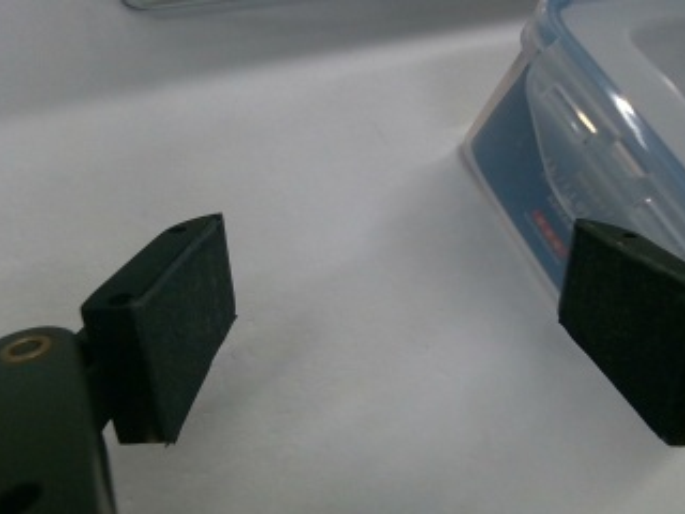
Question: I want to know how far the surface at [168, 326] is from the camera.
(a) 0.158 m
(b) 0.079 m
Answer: b

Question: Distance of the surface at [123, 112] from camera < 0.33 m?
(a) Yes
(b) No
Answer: a

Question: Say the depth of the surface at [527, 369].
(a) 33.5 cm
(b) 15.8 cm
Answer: b

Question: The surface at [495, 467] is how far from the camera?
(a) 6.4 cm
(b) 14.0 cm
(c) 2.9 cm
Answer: b

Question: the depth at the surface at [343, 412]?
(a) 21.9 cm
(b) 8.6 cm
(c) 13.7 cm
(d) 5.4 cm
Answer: c

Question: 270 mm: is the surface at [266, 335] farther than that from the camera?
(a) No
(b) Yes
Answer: a

